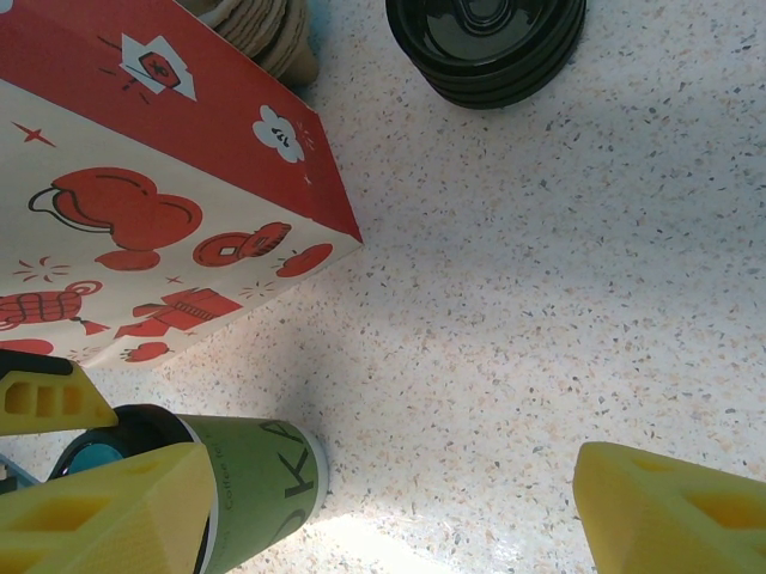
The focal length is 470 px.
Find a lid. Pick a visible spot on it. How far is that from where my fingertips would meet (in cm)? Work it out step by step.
Where the fingertips would meet: pixel (391, 465), depth ≈ 9.3 cm
Lid: pixel (450, 36), depth ≈ 23.7 cm
Ahead = object depth - fingertip depth = 23.7 - 9.3 = 14.4 cm
Right of the fingertips ≈ 3.2 cm
Down from the fingertips ≈ -16.5 cm
Straight-line distance = √(ahead² + right² + down²) = √(14.4² + 3.2² + (-16.5)²) = 22.1 cm
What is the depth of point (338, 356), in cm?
28.6
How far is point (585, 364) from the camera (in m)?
0.22
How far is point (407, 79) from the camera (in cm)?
29.6
